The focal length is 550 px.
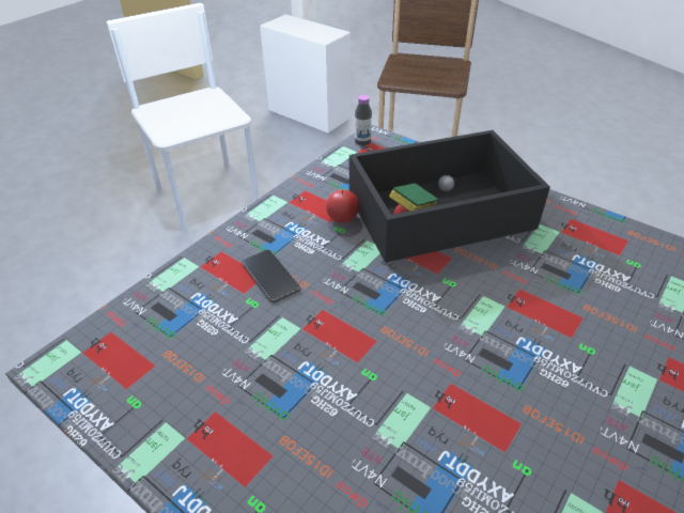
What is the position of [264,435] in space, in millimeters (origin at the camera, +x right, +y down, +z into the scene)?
(-127, 294, 910)

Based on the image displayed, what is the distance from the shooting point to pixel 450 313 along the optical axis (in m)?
1.103

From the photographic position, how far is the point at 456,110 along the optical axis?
8.924 ft

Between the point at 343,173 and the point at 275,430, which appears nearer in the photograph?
the point at 275,430

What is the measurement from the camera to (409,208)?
1.189 metres

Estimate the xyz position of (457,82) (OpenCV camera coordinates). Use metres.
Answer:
(0.572, -0.857, 2.735)

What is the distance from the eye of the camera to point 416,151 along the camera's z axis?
135.4 cm

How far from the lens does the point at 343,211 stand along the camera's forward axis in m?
1.268

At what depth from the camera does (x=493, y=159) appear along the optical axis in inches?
55.13

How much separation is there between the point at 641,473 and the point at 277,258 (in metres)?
0.779

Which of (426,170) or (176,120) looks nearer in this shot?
(426,170)

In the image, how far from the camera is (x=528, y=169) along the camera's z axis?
1265 millimetres

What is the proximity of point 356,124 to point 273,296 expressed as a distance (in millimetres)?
634

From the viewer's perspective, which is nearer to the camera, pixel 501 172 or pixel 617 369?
pixel 617 369

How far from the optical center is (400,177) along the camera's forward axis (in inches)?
54.85

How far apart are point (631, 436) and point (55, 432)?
1.742 meters

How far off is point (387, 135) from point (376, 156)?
0.313 m
